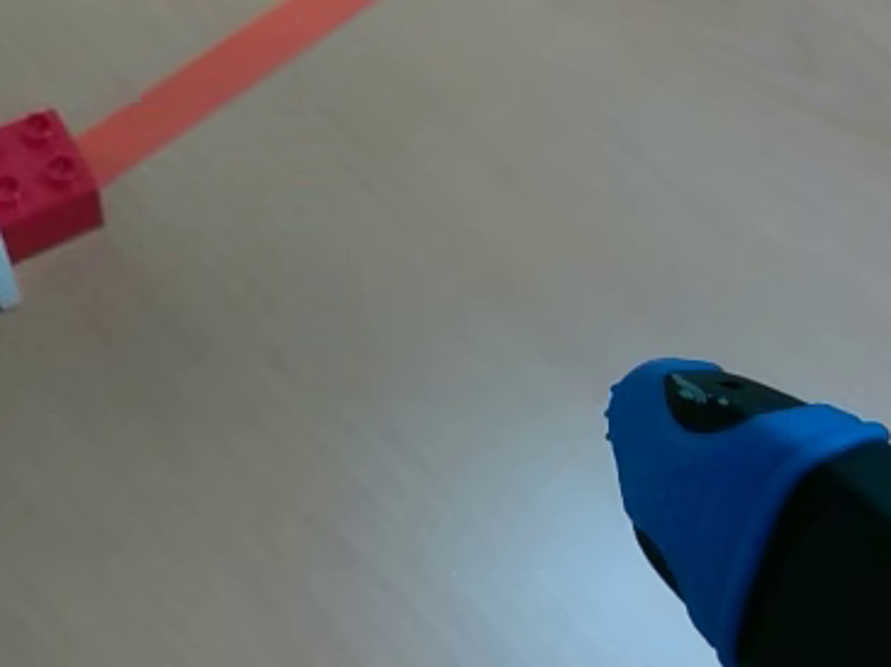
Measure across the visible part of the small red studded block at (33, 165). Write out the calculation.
True size ≈ 3.7 cm
Opposite edges: (18, 121), (61, 243)
Size in the image = sqrt((61 - 18)^2 + (243 - 121)^2) = 129 px
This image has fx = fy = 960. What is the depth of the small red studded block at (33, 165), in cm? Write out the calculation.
Depth = focal length * true size / size in the image = 960 * 3.7 / 129 = 27.5 cm
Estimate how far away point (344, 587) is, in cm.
25.2
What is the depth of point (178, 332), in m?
0.278
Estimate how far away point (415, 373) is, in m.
0.276
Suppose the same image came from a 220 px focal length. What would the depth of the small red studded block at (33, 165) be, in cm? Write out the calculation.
Depth = focal length * true size / size in the image = 220 * 3.7 / 129 = 6.3 cm
